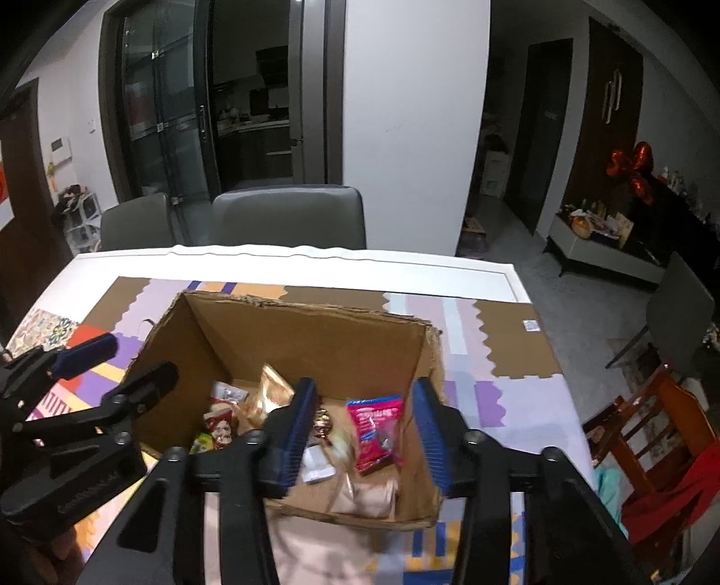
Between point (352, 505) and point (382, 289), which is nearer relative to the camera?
point (352, 505)

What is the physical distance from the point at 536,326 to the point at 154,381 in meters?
0.511

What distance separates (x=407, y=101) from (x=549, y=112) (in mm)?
2040

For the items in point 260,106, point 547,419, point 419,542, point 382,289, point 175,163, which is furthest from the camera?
point 260,106

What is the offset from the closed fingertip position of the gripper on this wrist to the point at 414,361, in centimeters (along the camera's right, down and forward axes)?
(4.3, 0.9, 11.2)

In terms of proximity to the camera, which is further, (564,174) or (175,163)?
(564,174)

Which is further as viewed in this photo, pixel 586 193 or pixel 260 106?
pixel 260 106

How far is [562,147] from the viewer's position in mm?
1617

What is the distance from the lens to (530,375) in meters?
0.345

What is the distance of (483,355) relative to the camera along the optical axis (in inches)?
14.71

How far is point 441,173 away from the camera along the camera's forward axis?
1.126 metres

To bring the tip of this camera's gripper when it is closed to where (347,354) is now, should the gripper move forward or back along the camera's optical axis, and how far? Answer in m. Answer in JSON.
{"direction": "forward", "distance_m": 0.118}

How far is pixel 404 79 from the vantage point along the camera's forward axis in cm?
83.7

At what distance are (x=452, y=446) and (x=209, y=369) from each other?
286 millimetres

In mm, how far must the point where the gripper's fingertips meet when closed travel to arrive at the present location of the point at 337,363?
134

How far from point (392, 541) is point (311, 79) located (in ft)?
5.114

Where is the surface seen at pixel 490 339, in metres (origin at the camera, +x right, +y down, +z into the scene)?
(0.194, 0.047, 0.395)

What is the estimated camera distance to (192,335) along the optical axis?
0.799 ft

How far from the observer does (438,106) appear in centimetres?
90.9

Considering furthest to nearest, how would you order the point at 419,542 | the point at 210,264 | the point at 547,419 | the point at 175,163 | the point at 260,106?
the point at 260,106 > the point at 175,163 > the point at 210,264 > the point at 547,419 > the point at 419,542

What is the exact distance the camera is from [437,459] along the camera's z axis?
81mm

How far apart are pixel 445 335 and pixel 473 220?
175.9 centimetres

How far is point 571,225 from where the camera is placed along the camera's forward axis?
5.271 feet

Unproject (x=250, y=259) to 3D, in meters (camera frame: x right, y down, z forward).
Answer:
(-0.236, -0.105, 0.539)

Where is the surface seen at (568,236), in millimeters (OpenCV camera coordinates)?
(1576, -565, 1661)

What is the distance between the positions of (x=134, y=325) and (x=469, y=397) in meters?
0.575

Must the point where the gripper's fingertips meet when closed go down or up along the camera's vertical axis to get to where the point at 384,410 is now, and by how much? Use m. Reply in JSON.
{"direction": "down", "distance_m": 0.068}
